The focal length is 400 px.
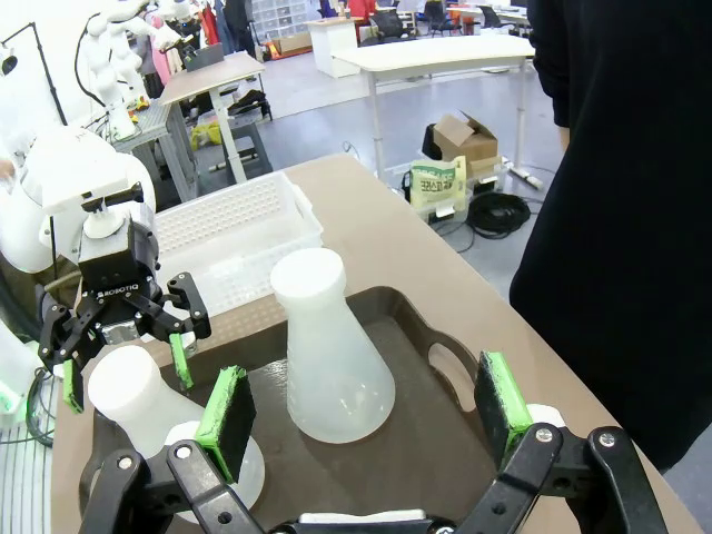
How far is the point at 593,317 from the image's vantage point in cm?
37.0

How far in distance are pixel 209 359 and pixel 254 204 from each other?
30.4cm

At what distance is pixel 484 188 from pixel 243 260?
1.90m

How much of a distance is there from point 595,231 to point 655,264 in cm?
7.2

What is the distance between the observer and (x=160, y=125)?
6.204 ft

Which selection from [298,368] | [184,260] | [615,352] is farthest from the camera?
[184,260]

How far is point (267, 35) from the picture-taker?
19.129 feet

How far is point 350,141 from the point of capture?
3.04m

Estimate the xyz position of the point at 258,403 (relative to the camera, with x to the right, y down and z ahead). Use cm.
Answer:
(-10.1, 12.9, 39.4)

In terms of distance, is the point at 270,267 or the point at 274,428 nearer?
the point at 274,428

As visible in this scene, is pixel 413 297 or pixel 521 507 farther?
pixel 413 297

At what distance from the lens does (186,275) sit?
330 millimetres

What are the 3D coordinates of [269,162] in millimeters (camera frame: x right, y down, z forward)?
(-656, -862, 2922)

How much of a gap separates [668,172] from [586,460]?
0.28m

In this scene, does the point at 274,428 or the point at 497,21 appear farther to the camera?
the point at 497,21

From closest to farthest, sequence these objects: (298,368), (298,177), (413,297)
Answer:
(298,368)
(413,297)
(298,177)

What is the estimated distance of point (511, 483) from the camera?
7.7 cm

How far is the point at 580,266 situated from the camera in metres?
0.37

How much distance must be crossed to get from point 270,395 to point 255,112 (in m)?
3.98

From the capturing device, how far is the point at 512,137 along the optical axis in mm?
2859

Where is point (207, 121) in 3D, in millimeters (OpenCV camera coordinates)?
(-1591, -1659, 3896)

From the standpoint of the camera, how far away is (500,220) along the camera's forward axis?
1.94 metres

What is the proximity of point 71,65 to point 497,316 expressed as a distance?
109.17 inches
